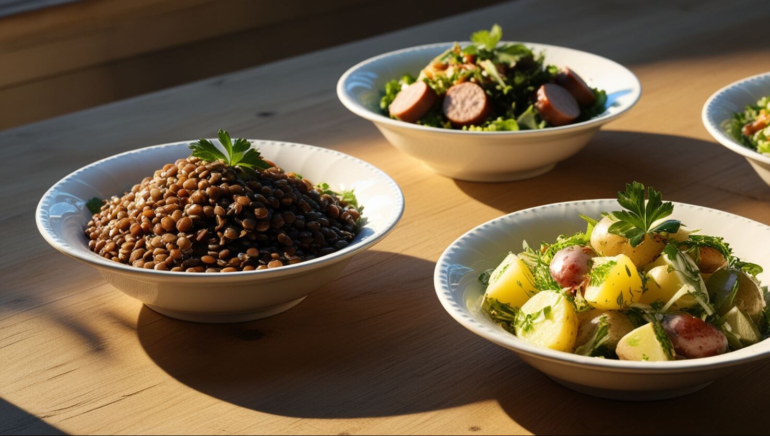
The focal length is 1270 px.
From where the picture was taken, the bowl with sausage salad at (x=489, y=104) is about 96.1 centimetres away.
The distance separating the yellow potato piece at (x=623, y=245) and the point at (x=58, y=369) is roughly 32.9 centimetres.
From the lens, the white ceramic bowl at (x=220, y=285) is about 71.1 centimetres away.
